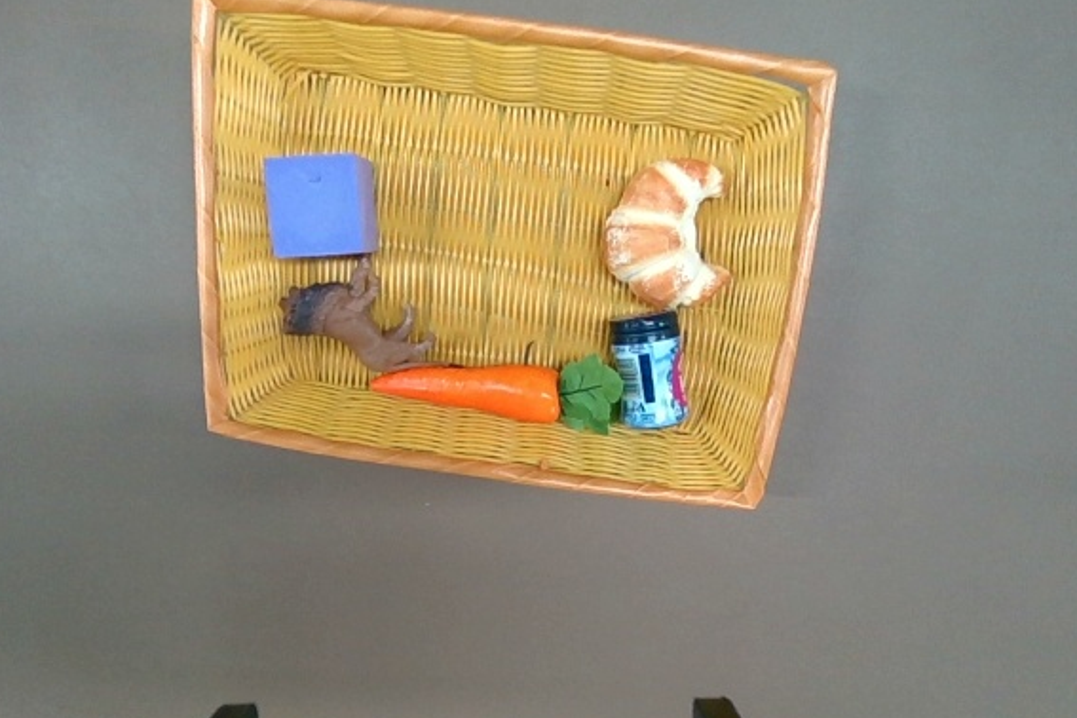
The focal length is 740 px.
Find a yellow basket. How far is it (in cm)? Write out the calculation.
Position in the image: (506, 132)
Opposite edges: (198, 211), (807, 287)
Apparent size = sqrt((807 - 198)**2 + (287 - 211)**2) = 614 px
Actual size ~ 39.2 cm
Distance = focal length * actual size / apparent size = 740 * 39.2 / 614 = 47.2 cm
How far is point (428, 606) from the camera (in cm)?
60.0
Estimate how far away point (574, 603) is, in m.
0.595
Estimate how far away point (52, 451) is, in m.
0.583
